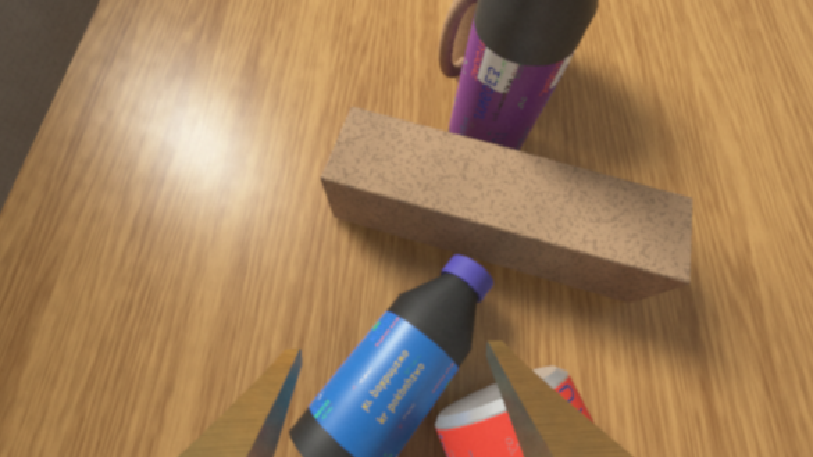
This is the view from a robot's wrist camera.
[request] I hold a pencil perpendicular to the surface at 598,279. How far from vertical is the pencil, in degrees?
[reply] 90
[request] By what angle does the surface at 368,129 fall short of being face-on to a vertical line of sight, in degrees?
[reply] 0
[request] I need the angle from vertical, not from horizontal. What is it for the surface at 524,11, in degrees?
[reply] 26
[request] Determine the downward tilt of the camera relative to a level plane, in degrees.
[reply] 66
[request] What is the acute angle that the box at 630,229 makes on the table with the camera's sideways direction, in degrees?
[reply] 17
